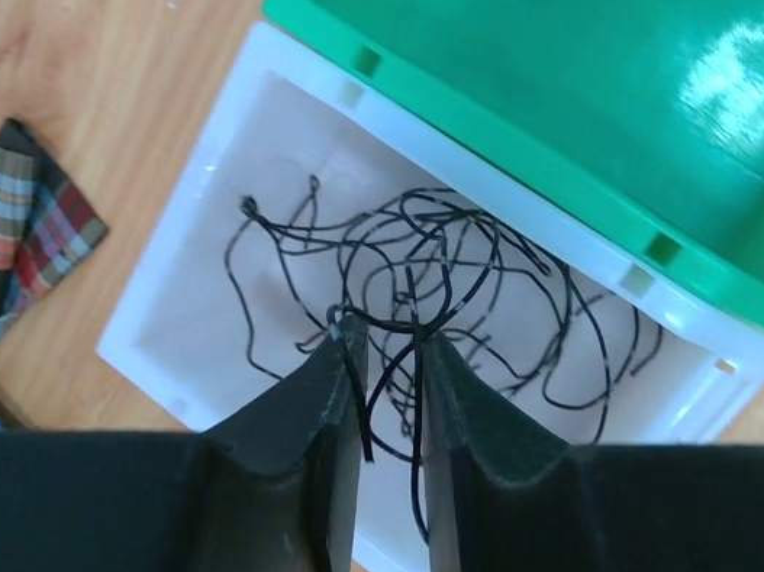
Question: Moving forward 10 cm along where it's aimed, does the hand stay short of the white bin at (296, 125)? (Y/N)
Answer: N.

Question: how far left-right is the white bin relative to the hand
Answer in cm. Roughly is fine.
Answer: Left: 3 cm.

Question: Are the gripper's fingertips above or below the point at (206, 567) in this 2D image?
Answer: Above.

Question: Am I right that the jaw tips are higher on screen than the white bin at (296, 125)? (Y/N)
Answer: N.

